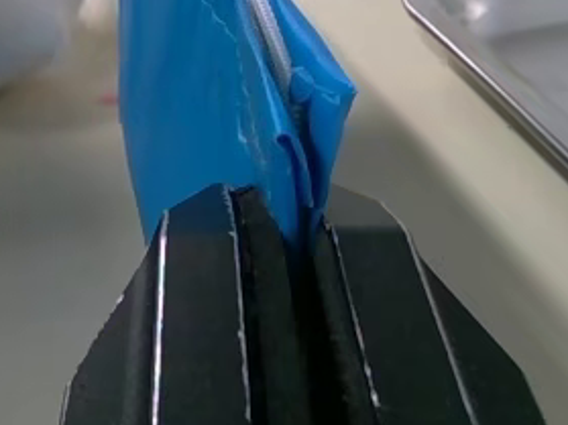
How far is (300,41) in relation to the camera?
0.096 meters

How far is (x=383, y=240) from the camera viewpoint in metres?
0.077

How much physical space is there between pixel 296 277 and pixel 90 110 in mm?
201

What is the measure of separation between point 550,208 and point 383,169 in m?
0.045

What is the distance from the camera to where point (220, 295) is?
69mm

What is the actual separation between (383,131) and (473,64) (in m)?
0.037

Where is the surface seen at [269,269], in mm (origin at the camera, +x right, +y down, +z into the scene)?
(-2, 5, 75)

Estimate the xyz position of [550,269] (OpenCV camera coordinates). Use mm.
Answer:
(64, 13, 204)

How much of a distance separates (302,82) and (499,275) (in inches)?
4.94

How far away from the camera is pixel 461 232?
0.698 feet

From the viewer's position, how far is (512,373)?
2.71 inches

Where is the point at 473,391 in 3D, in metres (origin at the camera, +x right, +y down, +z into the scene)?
(0.015, 0.014, 0.067)

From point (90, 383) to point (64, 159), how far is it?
0.185 meters

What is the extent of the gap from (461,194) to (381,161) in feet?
0.081

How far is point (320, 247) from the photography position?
76 millimetres

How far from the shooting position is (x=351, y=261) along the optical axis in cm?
7.4

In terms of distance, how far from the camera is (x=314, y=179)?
0.276 feet

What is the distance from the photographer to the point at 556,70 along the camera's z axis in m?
0.281
